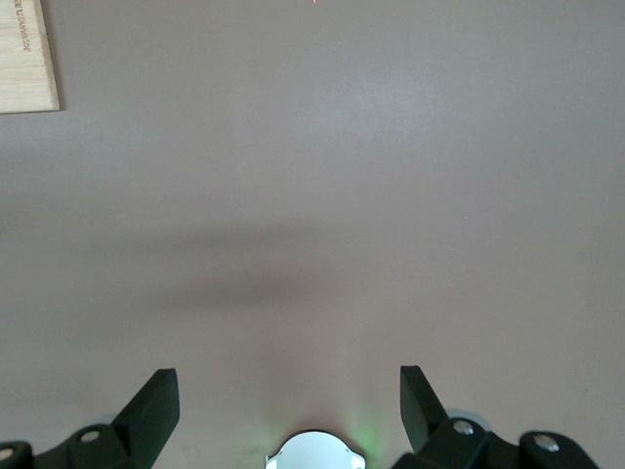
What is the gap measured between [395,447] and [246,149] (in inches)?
24.23

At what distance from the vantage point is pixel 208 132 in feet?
1.980

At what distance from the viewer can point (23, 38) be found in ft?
1.898

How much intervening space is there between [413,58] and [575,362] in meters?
0.595

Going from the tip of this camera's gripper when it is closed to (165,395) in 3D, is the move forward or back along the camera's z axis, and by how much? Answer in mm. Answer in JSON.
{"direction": "back", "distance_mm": 26}

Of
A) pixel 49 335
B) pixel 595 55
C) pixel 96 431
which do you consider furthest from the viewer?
pixel 49 335

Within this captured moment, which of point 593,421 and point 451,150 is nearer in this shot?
point 451,150

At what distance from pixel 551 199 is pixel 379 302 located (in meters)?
0.326

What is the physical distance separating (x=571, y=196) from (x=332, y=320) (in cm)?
44.3

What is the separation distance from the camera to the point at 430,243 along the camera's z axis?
2.067 feet

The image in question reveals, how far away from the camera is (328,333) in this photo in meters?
0.671

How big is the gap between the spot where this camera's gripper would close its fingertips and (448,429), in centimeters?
7.6

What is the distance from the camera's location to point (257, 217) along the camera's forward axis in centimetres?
63.0

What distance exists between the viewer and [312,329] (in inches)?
26.38

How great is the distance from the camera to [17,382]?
0.711m

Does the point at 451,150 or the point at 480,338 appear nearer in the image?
the point at 451,150

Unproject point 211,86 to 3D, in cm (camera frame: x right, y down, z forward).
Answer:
(-16.2, -23.4, 58.8)

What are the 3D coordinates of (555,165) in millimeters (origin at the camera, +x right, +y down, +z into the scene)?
(382, -112, 596)

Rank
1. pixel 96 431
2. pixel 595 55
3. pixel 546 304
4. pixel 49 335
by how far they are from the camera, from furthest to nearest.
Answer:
pixel 49 335 > pixel 546 304 > pixel 595 55 > pixel 96 431

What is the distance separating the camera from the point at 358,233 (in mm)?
630

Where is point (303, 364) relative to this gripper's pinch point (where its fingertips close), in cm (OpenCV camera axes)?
(-1.1, 17.4, 52.1)

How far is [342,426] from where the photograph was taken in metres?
0.710

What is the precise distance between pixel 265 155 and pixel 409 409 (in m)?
0.522

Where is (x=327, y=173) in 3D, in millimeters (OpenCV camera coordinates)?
(20, -101, 611)

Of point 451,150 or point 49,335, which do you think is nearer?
point 451,150

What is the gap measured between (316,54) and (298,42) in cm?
3.3

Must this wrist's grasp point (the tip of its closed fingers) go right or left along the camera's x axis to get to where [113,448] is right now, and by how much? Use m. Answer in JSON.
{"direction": "left", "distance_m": 0.042}
